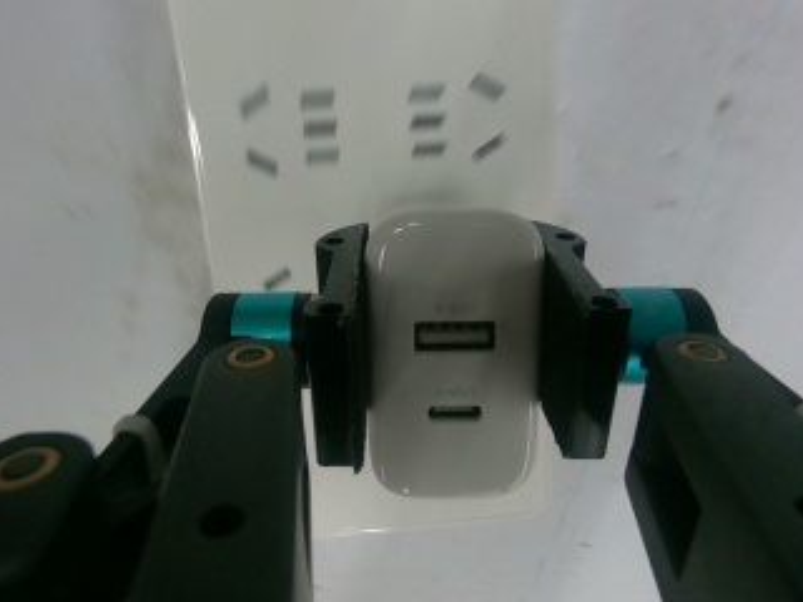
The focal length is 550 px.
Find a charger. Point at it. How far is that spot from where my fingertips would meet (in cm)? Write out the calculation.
Where the fingertips would meet: at (443, 332), depth ≈ 11.2 cm
Charger: at (450, 259), depth ≈ 8.9 cm
Ahead = object depth - fingertip depth = 8.9 - 11.2 = -2.3 cm
Right of the fingertips ≈ -0.1 cm
Down from the fingertips ≈ -1.3 cm
Total distance = √(ahead² + right² + down²) = √((-2.3)² + (-0.1)² + (-1.3)²) = 2.6 cm
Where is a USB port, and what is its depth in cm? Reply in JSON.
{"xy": [440, 334], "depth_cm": 8.7}
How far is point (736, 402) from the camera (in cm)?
6.2
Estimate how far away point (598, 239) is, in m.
0.169
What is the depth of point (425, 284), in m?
0.089
